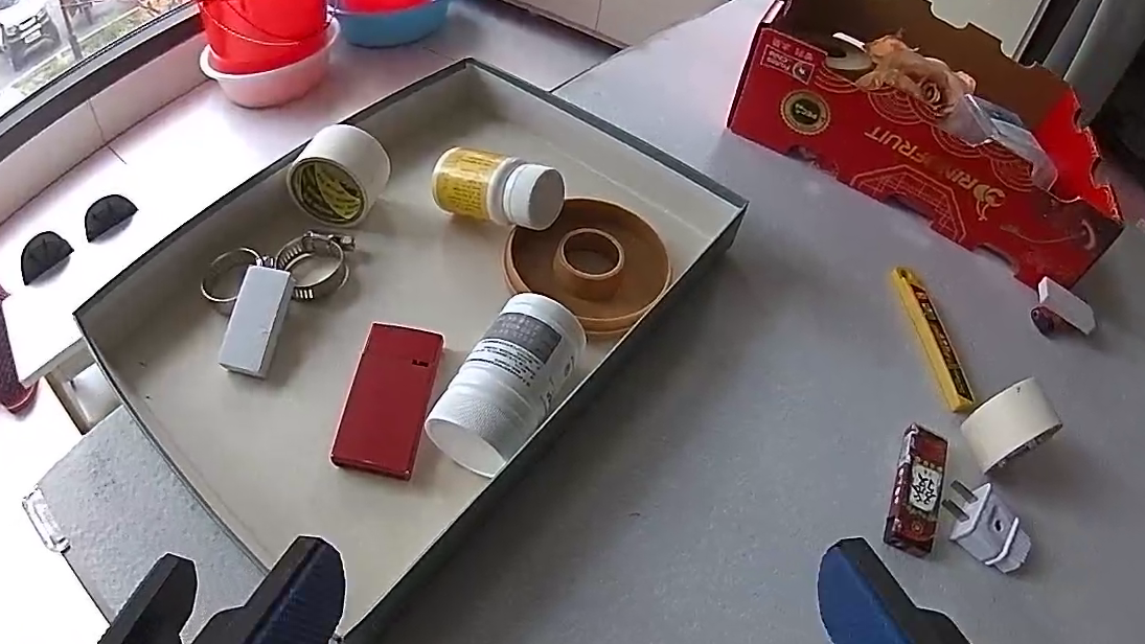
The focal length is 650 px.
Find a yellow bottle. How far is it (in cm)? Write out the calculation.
Location: (494, 187)
Edge pixels: (490, 223), (504, 155)
Size in the image = √((504 - 490)² + (223 - 155)²) = 69 px
Real size ≈ 3.4 cm
Depth = focal length × real size / size in the image = 650 × 3.4 / 69 = 32.0 cm
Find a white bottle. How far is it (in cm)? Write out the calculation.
Location: (505, 376)
Edge pixels: (452, 460), (566, 309)
Size in the image = √((566 - 452)² + (460 - 309)²) = 189 px
Real size ≈ 7.5 cm
Depth = focal length × real size / size in the image = 650 × 7.5 / 189 = 25.8 cm
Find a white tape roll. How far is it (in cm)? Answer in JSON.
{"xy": [1011, 424], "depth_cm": 26.3}
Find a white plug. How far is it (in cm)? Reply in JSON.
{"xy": [991, 524], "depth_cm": 25.8}
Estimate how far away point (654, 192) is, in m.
0.361
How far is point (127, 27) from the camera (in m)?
1.059
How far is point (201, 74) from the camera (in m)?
1.240
